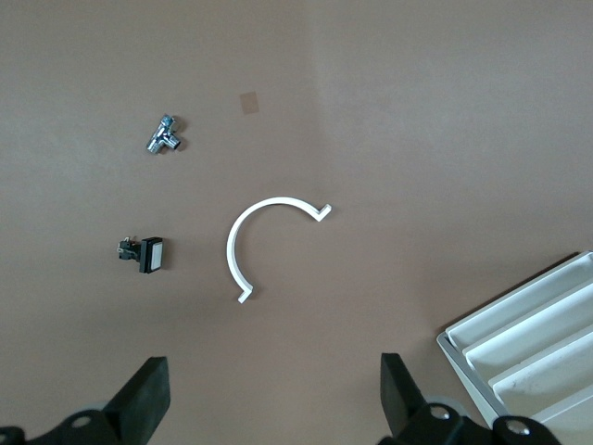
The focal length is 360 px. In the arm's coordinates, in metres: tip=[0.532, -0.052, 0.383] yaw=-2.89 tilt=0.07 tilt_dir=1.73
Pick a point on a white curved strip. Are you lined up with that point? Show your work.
White curved strip: at (291, 201)
Going straight down, the gripper lands at: (294, 226)
Error right in the picture ~ -0.003 m
Error up in the picture ~ 0.039 m
Picture right, in the arm's axes = (cos(yaw), sin(yaw)) = (cos(-2.89), sin(-2.89)) = (-0.969, -0.249)
Picture up, in the arm's axes = (-sin(yaw), cos(yaw)) = (0.249, -0.969)
Move = error right * picture right + error up * picture up = -0.003 * (-0.969, -0.249) + 0.039 * (0.249, -0.969) = (0.013, -0.037) m
Goal = tip + move = (0.532, -0.052) + (0.013, -0.037) = (0.545, -0.089) m
Distance to move = sqrt(0.013**2 + (-0.037)**2) = 0.039 m
Lined up (within 0.02 m)? 0.039 >= 0.02, so no
